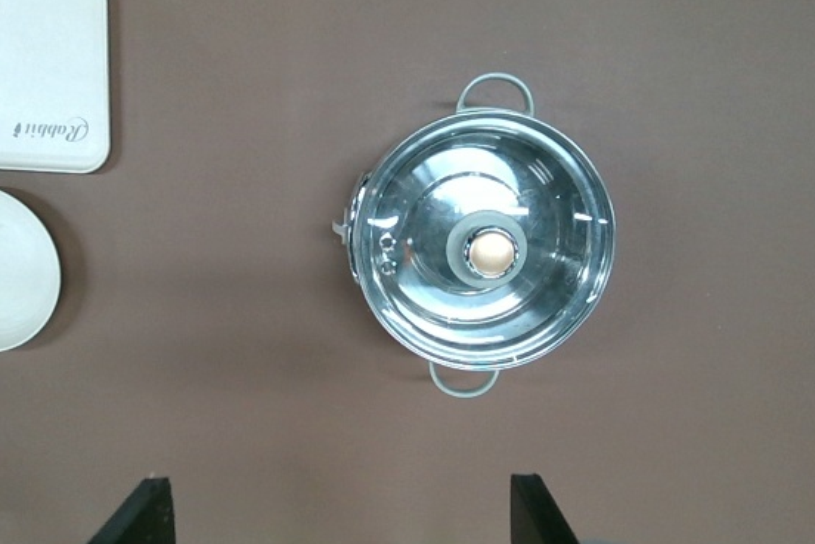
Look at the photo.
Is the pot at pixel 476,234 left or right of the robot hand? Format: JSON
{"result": "right"}
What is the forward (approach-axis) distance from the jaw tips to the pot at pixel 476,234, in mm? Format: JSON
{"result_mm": 326}
